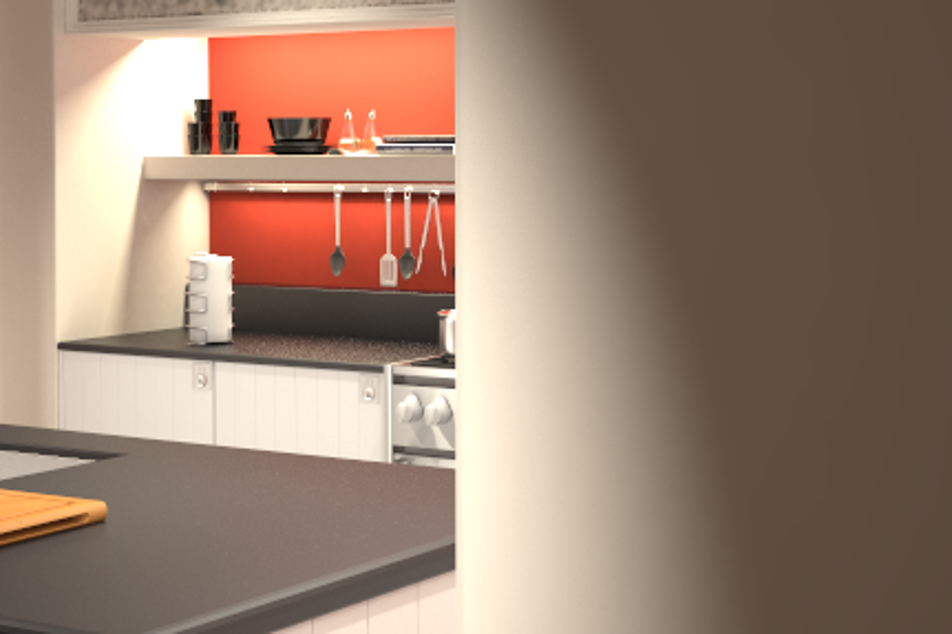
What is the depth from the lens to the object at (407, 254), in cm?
687.2
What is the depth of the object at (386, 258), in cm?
697.3
